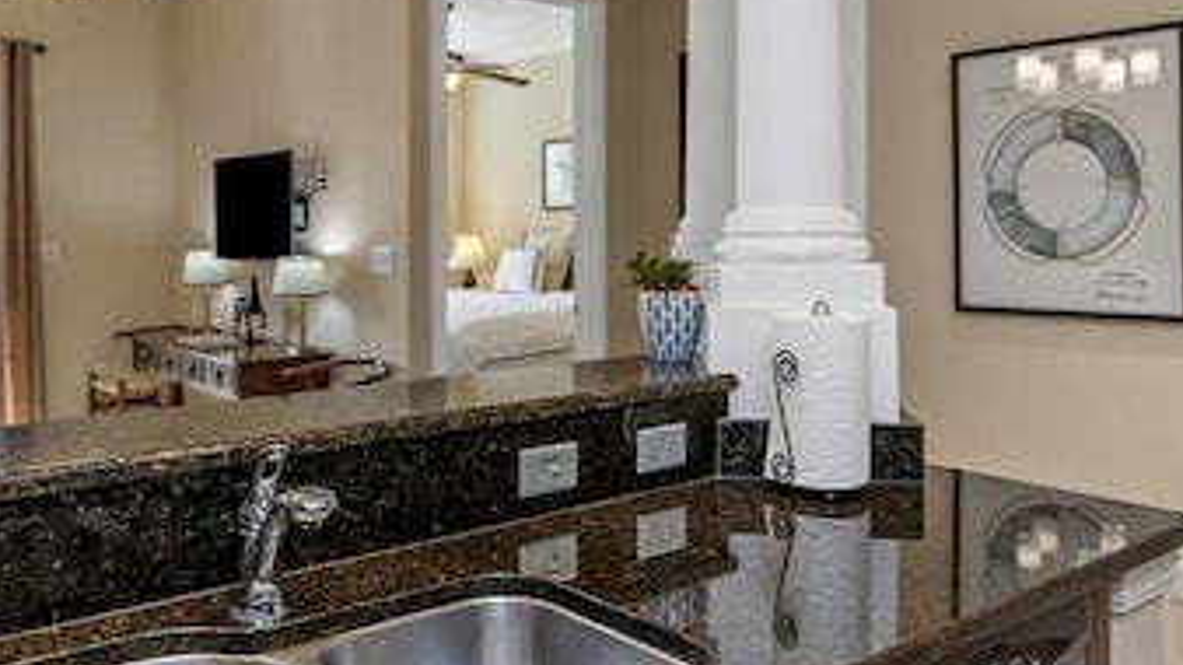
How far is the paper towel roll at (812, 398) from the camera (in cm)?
177.5
